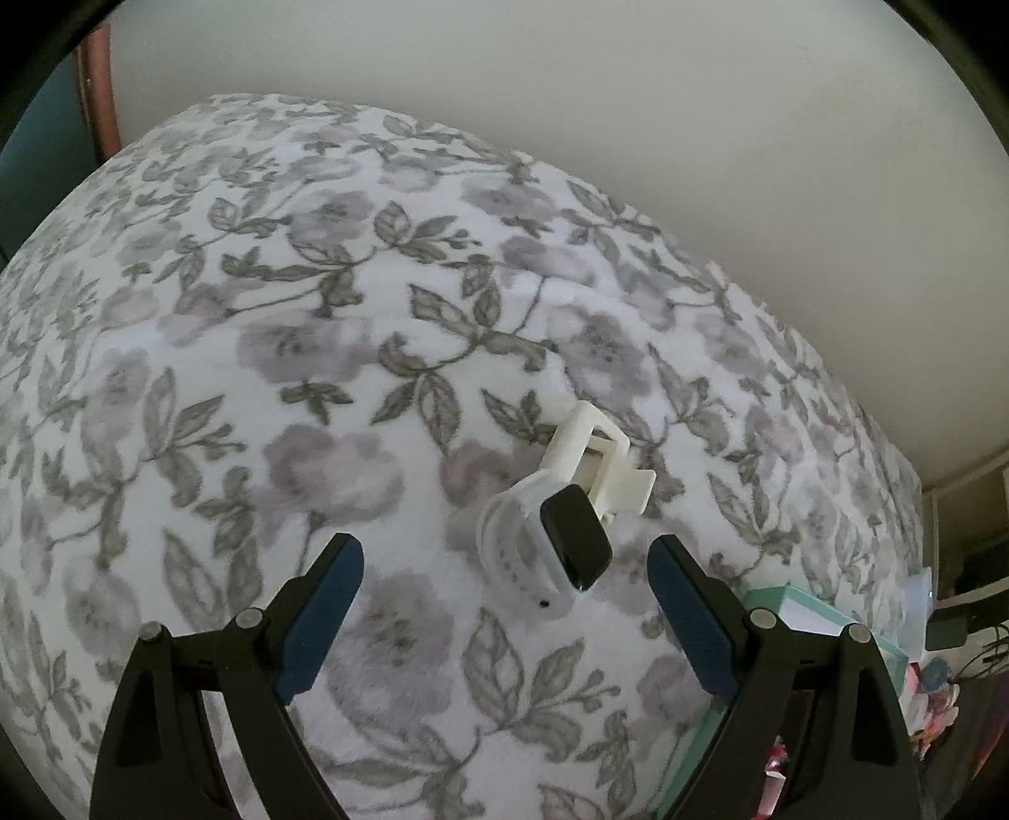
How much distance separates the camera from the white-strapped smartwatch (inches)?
Along the camera's viewing axis, the white-strapped smartwatch is 5.0 in out.
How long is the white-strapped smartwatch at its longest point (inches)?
The maximum extent of the white-strapped smartwatch is roughly 3.6 in.
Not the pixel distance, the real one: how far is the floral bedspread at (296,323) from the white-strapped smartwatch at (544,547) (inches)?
The white-strapped smartwatch at (544,547) lies at a distance from the floral bedspread at (296,323) of about 6.9 in.
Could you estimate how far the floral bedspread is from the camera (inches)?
The camera's distance to the floral bedspread comes out to 7.4 in.
